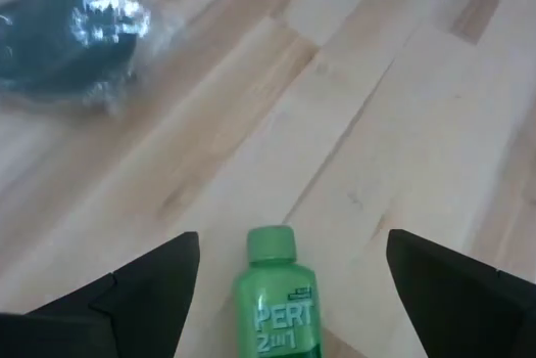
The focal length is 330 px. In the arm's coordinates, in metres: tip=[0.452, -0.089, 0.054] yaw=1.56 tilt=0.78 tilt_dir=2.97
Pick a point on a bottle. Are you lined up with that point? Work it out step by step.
Bottle: pixel (274, 306)
Where the gripper would land if lowered straight down: (275, 269)
Offset right in the picture ≈ -0.001 m
Offset up in the picture ≈ -0.017 m
Picture right, in the arm's axes = (cos(yaw), sin(yaw)) = (cos(1.56), sin(1.56)) = (0.011, 1.000)
Picture up, in the arm's axes = (-sin(yaw), cos(yaw)) = (-1.000, 0.011)
Move = offset right · picture right + offset up · picture up = -0.001 · (0.011, 1.000) + (-0.017) · (-1.000, 0.011) = (0.017, -0.001) m
Goal = tip + move = (0.452, -0.089) + (0.017, -0.001) = (0.469, -0.090) m
Length of the move = √(0.017² + (-0.001)²) = 0.017 m
Lined up (within 0.02 m)? 0.017 < 0.02, so yes
